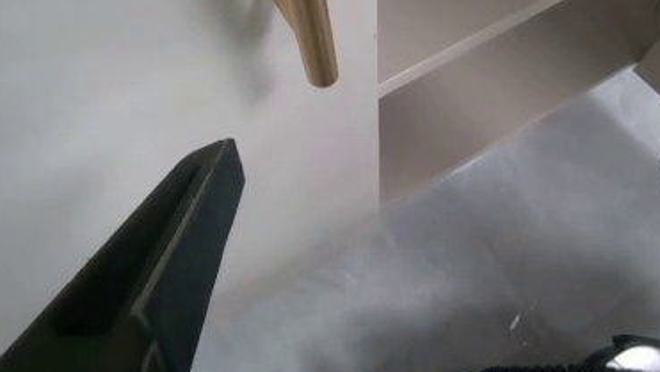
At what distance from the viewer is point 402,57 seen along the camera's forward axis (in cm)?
40.4

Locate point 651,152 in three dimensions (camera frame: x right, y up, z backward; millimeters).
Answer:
(442, 47, -745)

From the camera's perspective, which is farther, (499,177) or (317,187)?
(499,177)

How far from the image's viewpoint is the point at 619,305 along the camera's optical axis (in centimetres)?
70.3

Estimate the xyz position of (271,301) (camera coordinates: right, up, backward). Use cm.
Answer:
(-6.9, -14.3, -73.9)

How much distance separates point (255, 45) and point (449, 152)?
468 mm

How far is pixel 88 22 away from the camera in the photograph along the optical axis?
173mm

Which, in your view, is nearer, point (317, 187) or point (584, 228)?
point (317, 187)

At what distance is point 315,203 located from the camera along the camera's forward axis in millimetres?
449

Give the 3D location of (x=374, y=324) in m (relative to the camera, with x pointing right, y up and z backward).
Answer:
(0.058, -0.174, -0.729)

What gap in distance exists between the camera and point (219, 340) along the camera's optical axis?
734 millimetres

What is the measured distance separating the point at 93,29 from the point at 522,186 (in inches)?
25.90

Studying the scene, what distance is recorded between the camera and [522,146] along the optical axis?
761 millimetres

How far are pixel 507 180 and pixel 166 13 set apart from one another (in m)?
0.635

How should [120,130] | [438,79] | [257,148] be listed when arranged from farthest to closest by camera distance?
[438,79] → [257,148] → [120,130]

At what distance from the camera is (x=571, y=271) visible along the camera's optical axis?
71.8cm

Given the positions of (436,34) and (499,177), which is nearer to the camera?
(436,34)

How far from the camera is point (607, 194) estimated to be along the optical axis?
28.97 inches

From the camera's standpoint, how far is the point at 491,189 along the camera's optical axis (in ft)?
2.458

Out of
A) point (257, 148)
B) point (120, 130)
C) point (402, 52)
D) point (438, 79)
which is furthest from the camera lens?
point (438, 79)

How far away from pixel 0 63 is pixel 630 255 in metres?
0.737

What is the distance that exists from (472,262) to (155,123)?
1.872 ft

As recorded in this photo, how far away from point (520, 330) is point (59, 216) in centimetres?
59.4
